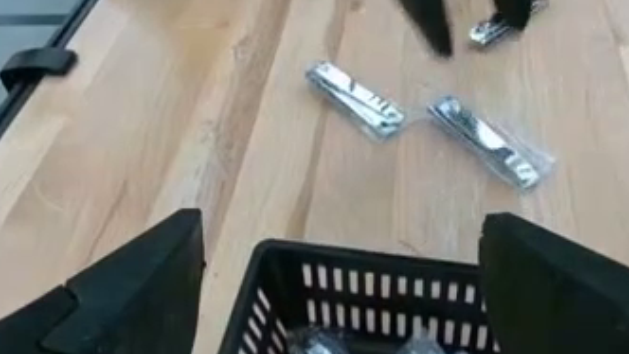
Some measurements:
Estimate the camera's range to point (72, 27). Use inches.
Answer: 20 inches
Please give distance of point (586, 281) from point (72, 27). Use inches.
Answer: 20 inches
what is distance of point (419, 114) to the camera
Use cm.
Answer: 38 centimeters
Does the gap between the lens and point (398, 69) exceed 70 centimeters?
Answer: No
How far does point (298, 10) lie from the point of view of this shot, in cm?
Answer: 47 centimeters
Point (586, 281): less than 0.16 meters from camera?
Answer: Yes
